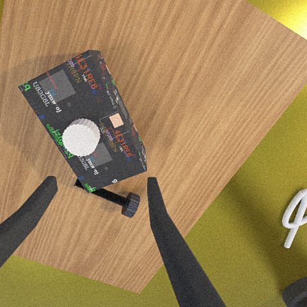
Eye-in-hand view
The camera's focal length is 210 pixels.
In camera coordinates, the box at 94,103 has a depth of 16.5 cm.
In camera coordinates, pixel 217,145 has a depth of 24.6 cm.
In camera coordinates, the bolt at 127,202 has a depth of 25.0 cm.
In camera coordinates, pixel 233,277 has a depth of 35.0 cm.
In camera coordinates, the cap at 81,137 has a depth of 16.0 cm.
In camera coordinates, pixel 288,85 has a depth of 22.3 cm.
